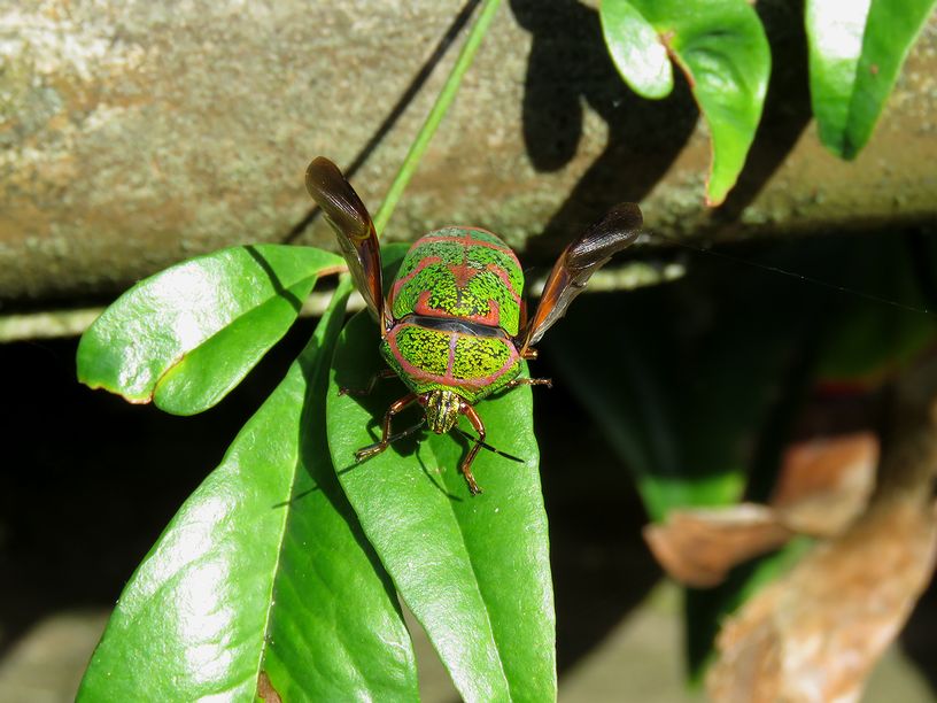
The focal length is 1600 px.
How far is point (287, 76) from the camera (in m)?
0.14
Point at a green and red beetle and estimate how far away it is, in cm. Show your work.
Pixel: (457, 306)
Edge pixels: (356, 285), (554, 322)
Apparent size = sqrt((554 - 356)^2 + (322 - 285)^2) = 201 px
Real size ≈ 1.7 cm
Depth = focal length * real size / apparent size = 1600 * 1.7 / 201 = 13.5 cm
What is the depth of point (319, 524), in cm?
12.3
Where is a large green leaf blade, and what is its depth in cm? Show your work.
Pixel: (200, 325)
Edge pixels: (85, 383), (333, 254)
Apparent size = sqrt((333 - 85)^2 + (383 - 254)^2) = 280 px
Real size ≈ 2.2 cm
Depth = focal length * real size / apparent size = 1600 * 2.2 / 280 = 12.6 cm
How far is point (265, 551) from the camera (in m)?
0.12
